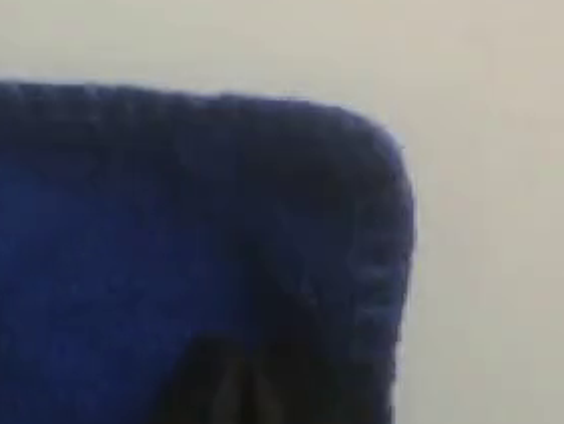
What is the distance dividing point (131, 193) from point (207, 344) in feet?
0.07

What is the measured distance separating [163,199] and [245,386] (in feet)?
0.09

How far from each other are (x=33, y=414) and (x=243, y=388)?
0.109ft

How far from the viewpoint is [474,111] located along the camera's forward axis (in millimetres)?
126

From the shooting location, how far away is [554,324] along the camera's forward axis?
0.418ft

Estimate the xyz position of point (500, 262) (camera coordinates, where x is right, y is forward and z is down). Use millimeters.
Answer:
(28, 127, 6)

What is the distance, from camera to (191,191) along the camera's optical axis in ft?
0.40

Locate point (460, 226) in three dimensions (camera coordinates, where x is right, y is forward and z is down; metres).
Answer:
(0.023, 0.127, 0.002)

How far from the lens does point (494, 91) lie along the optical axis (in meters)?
0.13

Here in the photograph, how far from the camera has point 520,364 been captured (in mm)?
128

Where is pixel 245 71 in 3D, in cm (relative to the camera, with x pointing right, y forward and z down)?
(-0.5, 12.5, -1.8)

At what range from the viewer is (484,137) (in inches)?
4.96

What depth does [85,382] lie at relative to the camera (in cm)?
12.1

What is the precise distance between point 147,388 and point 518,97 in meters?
0.06

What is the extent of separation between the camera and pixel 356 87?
0.412ft

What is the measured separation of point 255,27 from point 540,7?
36 mm

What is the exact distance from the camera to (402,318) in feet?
0.42
